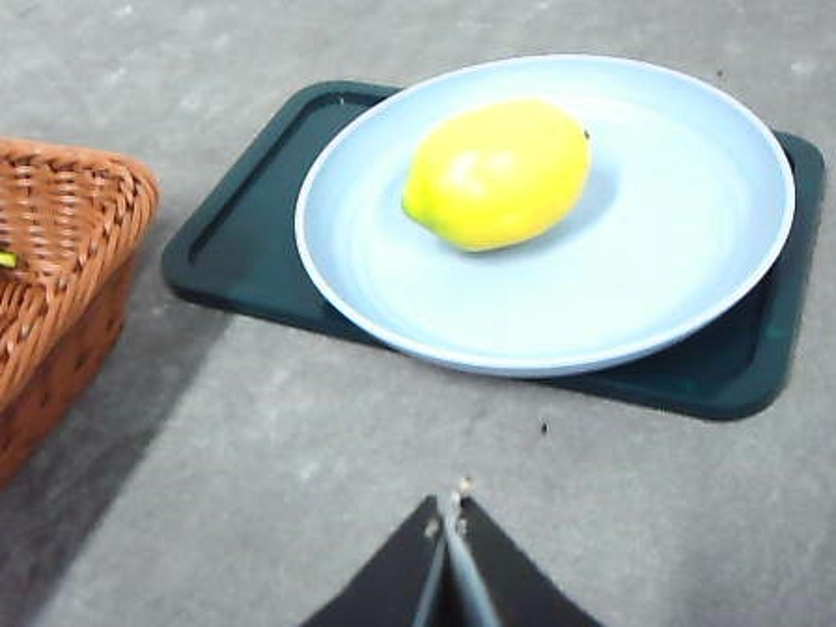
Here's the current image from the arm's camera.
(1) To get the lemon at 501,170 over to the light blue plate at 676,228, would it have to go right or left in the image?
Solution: right
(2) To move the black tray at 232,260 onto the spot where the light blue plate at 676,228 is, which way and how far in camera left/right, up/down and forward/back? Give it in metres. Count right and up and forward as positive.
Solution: (0.188, 0.010, -0.026)
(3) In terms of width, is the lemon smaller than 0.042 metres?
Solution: No.
